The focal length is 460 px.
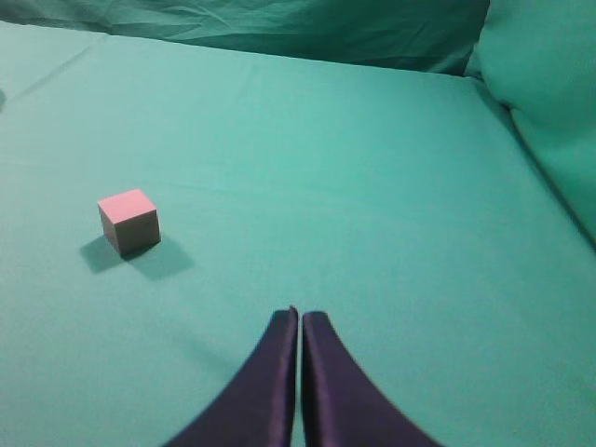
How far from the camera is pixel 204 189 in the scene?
0.381 metres

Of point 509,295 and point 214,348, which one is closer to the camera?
point 214,348

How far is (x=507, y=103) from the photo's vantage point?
0.505m

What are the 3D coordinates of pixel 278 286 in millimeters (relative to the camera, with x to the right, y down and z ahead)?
(-14, 52, 300)

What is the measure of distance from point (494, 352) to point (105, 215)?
261mm

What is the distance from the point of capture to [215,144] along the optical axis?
438 millimetres

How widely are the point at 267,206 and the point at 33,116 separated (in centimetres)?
27.0

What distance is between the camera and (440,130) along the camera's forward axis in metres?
0.483

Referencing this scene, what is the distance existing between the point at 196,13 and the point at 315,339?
2.037 ft

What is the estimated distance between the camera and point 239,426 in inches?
2.68

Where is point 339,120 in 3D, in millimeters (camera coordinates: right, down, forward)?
(42, -92, 491)

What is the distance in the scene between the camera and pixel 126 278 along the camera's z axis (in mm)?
299

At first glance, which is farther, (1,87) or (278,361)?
(1,87)

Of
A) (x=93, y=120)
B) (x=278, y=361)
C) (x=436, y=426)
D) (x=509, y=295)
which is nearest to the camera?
(x=278, y=361)

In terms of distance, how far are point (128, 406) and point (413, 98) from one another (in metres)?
0.445

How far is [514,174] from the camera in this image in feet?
1.379

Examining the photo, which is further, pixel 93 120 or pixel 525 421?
pixel 93 120

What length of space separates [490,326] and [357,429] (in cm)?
24.4

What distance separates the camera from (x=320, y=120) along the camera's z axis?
48.9cm

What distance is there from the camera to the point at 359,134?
467 mm

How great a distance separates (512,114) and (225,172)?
31.5cm

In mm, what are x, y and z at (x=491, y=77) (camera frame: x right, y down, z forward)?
(223, -151, 538)

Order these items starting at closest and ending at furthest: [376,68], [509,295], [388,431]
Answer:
1. [388,431]
2. [509,295]
3. [376,68]
